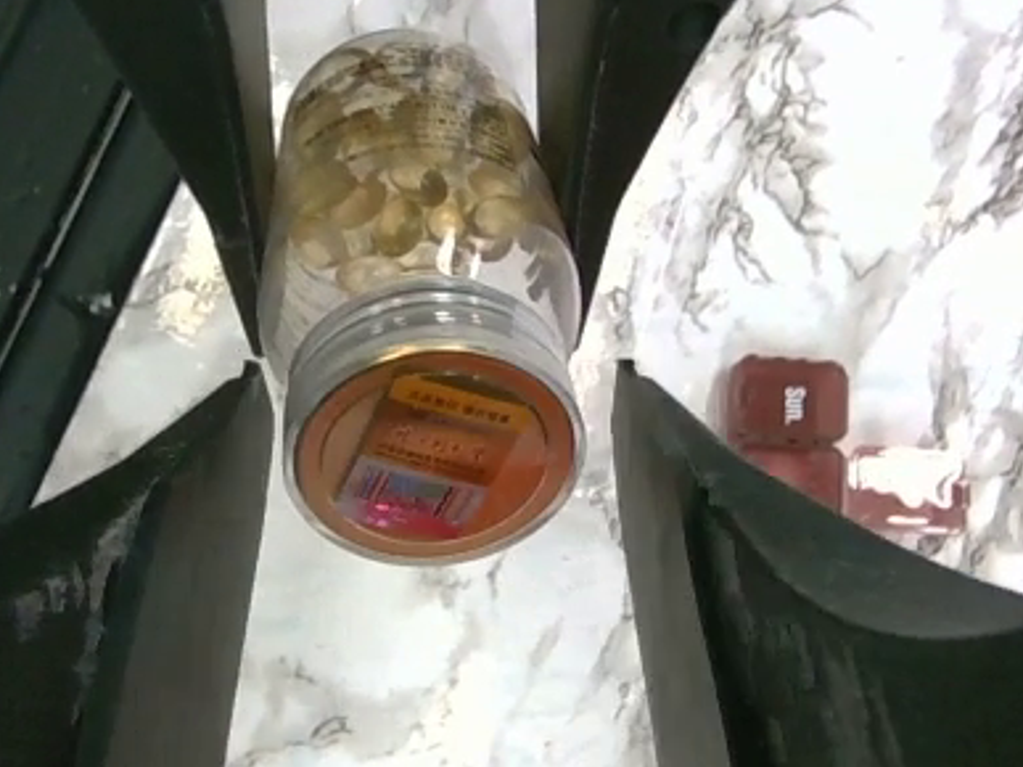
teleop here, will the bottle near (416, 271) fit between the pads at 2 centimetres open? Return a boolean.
false
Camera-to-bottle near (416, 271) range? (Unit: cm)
14.1
